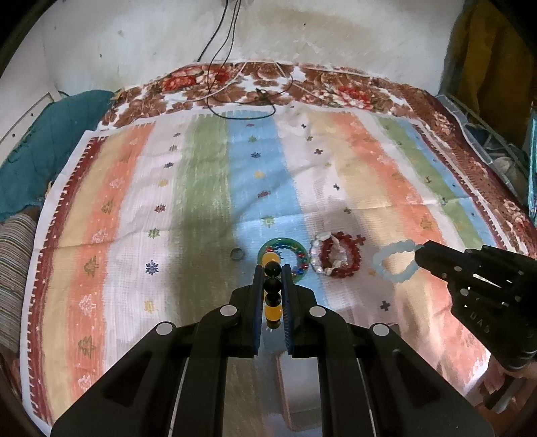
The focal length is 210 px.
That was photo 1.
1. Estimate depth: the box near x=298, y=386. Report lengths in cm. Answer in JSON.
{"result_cm": 18.9}
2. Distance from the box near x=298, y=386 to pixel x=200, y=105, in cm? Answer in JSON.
{"result_cm": 71.6}
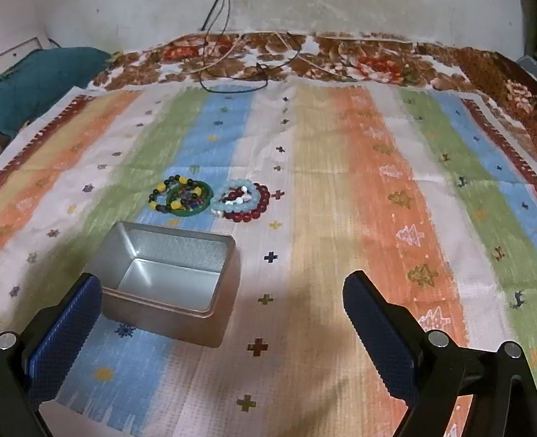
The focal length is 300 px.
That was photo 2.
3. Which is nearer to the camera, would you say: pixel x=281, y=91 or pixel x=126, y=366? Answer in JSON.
{"result": "pixel x=126, y=366"}
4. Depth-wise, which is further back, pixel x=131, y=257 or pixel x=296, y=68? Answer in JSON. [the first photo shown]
{"result": "pixel x=296, y=68"}
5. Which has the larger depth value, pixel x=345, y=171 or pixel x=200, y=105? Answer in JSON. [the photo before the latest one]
{"result": "pixel x=200, y=105"}
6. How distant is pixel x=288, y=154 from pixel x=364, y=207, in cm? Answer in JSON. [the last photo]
{"result_cm": 16.6}
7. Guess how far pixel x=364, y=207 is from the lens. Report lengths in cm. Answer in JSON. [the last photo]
{"result_cm": 41.5}
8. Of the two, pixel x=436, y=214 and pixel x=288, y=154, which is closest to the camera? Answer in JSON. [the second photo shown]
{"result": "pixel x=436, y=214"}
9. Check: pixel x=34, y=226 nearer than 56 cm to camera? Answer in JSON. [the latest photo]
{"result": true}
